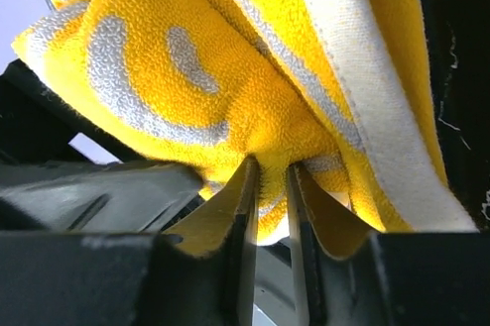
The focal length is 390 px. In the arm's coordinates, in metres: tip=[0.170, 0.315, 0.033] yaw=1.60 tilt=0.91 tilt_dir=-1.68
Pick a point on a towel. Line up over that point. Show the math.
Towel: at (270, 47)
Going straight down, the gripper lands at: (316, 139)
Offset right in the picture ≈ 0.000 m
Offset up in the picture ≈ 0.053 m
Picture right, in the arm's axes = (cos(yaw), sin(yaw)) = (cos(1.60), sin(1.60)) = (-0.029, 1.000)
Picture up, in the arm's axes = (-sin(yaw), cos(yaw)) = (-1.000, -0.029)
Move = offset right × picture right + offset up × picture up = 0.000 × (-0.029, 1.000) + 0.053 × (-1.000, -0.029) = (-0.053, -0.002) m
New position = tip + move = (0.170, 0.315) + (-0.053, -0.002) = (0.117, 0.313) m
Length of the move = √((-0.053)² + (-0.002)²) = 0.053 m
Lined up before the move (within 0.02 m)? 0.053 ≥ 0.02, so no
